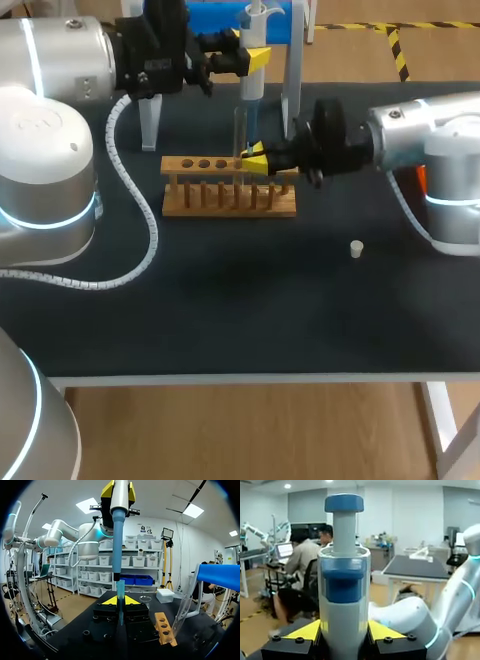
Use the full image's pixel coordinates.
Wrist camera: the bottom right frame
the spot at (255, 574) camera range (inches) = 157.0
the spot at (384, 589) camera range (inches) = 139.3
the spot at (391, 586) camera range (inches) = 72.2
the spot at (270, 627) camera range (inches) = 77.6
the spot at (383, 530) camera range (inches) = 200.9
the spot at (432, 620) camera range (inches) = 15.1
